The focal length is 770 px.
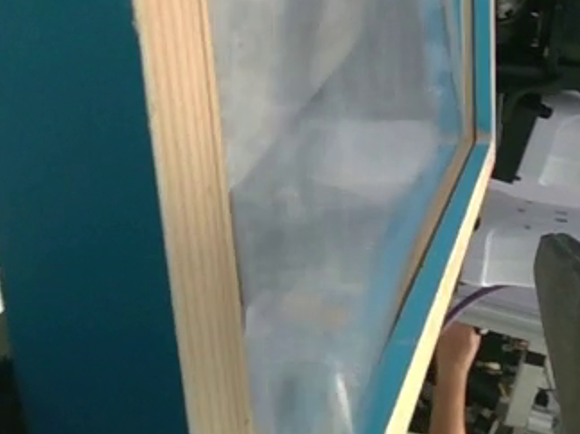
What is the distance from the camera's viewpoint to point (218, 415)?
3.08 inches

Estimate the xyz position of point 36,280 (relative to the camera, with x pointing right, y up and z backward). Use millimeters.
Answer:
(-22, -5, -71)

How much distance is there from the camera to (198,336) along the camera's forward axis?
0.074 meters

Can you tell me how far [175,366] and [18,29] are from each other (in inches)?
1.24

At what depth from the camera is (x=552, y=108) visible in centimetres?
48.5

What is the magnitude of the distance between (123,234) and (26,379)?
0.73 inches

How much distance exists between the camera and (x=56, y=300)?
0.234ft

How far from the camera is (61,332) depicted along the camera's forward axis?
0.073 metres

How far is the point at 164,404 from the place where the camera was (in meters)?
0.073

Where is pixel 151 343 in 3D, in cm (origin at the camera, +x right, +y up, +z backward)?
(-1.2, -1.1, -7.1)

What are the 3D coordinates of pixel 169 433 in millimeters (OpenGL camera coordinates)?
(-11, -20, -74)

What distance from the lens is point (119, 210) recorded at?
0.219 feet

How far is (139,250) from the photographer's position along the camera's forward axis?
0.068 meters

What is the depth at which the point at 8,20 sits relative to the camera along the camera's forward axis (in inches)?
2.41
